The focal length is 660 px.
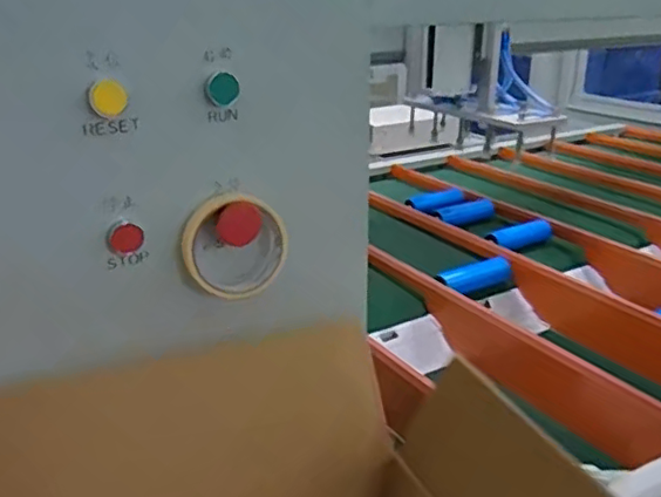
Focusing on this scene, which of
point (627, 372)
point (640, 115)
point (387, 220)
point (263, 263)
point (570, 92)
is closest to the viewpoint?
point (263, 263)

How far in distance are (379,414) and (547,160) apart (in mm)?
1219

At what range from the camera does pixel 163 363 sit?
68.1 centimetres

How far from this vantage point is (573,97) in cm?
241.1

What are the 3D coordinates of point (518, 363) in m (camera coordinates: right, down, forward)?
(0.248, 0.152, 0.868)

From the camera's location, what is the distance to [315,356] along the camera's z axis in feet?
2.281

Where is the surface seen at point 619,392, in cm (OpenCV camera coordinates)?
(34.4, 17.1, 78.3)

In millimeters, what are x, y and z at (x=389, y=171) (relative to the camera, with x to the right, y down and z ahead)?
(147, -191, 1638)

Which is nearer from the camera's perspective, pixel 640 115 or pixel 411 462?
pixel 411 462

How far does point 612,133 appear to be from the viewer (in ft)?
6.826

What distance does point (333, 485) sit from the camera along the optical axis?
690 millimetres

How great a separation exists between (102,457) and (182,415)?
0.088 m

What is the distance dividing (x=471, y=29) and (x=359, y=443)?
0.744m

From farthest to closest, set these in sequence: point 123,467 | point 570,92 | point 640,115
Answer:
point 570,92 → point 640,115 → point 123,467

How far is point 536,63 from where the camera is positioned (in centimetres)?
241.0

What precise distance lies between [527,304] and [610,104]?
4.911 ft

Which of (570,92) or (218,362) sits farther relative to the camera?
(570,92)

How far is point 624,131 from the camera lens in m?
2.069

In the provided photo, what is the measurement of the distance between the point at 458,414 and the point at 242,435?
241mm

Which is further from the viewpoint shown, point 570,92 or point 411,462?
point 570,92

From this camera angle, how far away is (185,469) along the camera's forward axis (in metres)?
0.701

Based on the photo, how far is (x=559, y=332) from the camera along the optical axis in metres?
1.030

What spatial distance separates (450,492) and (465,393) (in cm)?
9.7
